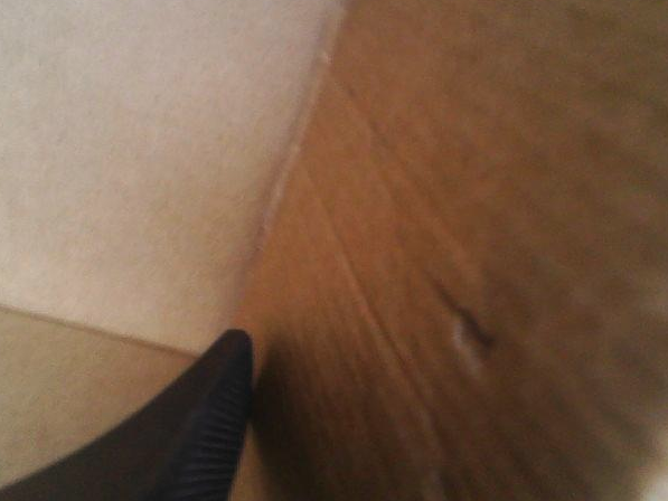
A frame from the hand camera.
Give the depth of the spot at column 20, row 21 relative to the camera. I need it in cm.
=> 15.3 cm or so.
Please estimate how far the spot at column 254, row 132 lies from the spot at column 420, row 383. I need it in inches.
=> It comes to 4.1 in.
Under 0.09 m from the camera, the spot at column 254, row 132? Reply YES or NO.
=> NO.
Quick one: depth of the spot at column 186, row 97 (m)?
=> About 0.158 m from the camera.
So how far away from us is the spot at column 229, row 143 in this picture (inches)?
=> The camera is 6.4 in from the spot at column 229, row 143.
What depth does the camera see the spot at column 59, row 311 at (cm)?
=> Somewhere near 18.4 cm.
